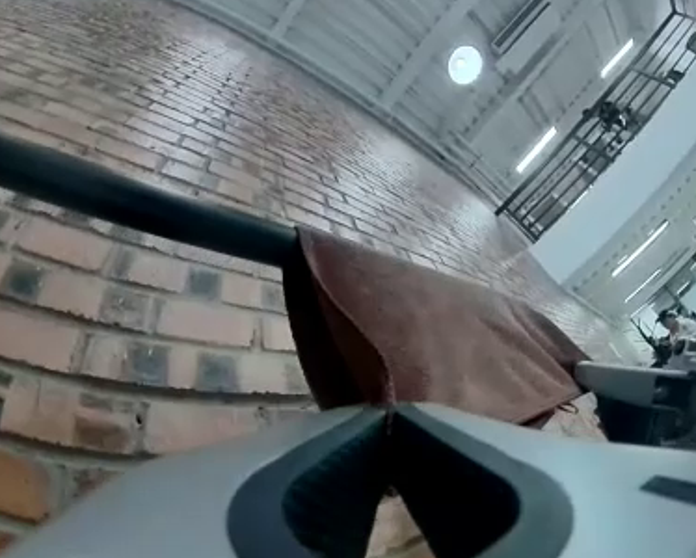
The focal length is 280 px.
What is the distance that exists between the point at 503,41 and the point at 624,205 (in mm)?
3535

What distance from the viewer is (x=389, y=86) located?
3.995m

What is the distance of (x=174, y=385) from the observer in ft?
0.839

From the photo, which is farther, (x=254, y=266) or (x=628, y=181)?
(x=628, y=181)

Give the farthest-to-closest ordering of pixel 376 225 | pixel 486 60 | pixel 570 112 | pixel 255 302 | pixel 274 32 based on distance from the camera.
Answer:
pixel 570 112
pixel 486 60
pixel 274 32
pixel 376 225
pixel 255 302

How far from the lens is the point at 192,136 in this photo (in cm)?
57.1

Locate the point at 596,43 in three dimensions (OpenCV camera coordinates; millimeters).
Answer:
(4943, -4927, 3275)

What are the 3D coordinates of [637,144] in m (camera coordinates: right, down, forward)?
(3.580, -1.704, 2.180)

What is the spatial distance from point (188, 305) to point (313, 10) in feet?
14.976

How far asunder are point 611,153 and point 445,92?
292.8 centimetres

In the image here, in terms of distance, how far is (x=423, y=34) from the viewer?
11.249 ft

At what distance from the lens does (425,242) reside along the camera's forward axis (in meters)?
0.965

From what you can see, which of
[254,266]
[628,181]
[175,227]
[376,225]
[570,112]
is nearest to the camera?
[175,227]

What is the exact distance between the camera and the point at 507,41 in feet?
11.312

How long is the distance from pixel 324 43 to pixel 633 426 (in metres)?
4.806

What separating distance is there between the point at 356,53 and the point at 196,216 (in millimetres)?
4796

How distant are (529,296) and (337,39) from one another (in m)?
4.272

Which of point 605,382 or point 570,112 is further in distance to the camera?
point 570,112

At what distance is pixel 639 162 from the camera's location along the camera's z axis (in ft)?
7.149

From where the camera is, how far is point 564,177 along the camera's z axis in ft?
10.377

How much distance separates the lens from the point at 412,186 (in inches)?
60.55

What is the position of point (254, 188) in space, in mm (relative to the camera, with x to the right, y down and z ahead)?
(-202, -188, 573)

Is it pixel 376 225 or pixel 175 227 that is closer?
pixel 175 227
